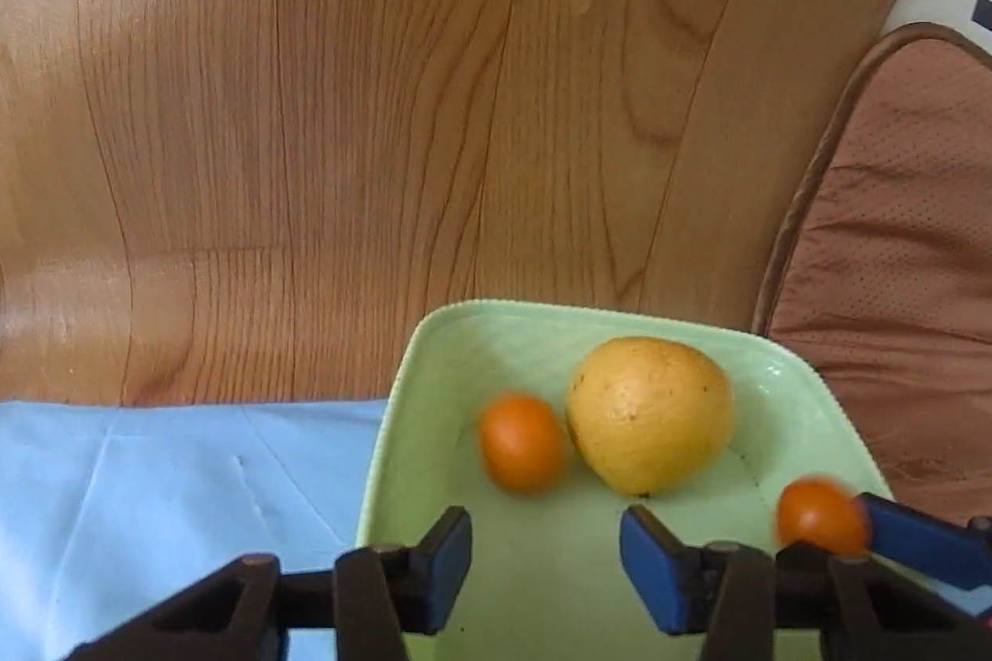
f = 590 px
From the middle of the image, which direction, left or right, should a sideways sweep go so that it reaches the border having never met the yellow fruit at (651, 413)? left
Relative to the yellow fruit at (651, 413), is steering to the left a move away from or toward it? away from
